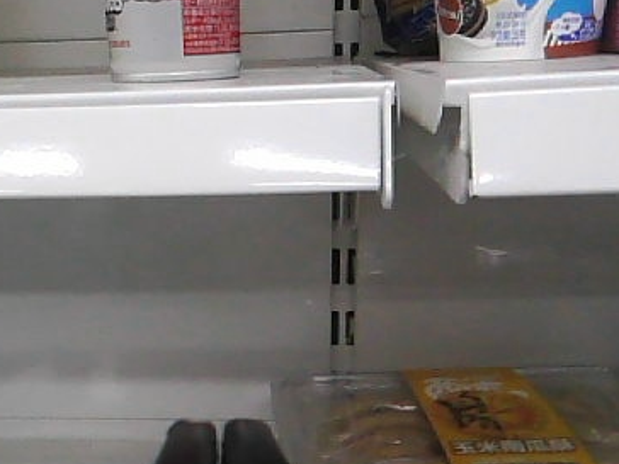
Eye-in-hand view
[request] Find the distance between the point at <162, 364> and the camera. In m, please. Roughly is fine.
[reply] 0.65 m from the camera.
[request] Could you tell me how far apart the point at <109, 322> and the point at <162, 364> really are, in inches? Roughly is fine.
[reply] Around 2 in.
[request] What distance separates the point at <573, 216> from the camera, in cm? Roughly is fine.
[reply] Looks like 62 cm.
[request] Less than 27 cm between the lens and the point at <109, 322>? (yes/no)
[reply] no
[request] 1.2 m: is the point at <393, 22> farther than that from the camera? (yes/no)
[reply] no
